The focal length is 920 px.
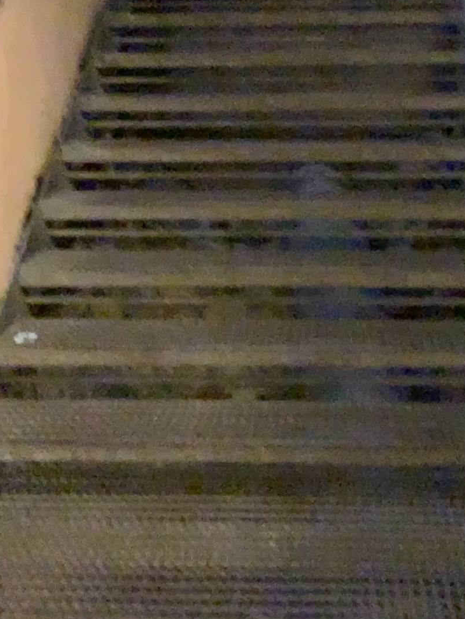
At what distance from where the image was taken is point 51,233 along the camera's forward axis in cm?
329

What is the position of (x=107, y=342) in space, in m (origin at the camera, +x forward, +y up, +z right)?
(2.83, -0.10, -0.38)

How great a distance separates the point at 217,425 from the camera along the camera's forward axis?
2629 millimetres

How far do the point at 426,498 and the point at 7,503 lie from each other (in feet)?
3.69

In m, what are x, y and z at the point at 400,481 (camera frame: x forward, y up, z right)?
(2.54, -0.47, 0.46)

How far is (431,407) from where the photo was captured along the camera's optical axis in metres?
2.65

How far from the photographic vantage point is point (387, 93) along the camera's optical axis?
11.8 feet

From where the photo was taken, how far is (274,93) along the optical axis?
364 cm

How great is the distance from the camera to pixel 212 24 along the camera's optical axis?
4122 mm

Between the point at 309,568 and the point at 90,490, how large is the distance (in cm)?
73

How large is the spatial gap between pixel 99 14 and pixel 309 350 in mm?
2309

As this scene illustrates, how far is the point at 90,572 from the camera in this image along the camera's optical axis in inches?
87.1

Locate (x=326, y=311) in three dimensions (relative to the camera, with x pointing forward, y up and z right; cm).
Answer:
(329, -1, 34)

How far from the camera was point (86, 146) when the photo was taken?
3.53 metres

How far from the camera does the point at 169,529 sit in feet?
7.85
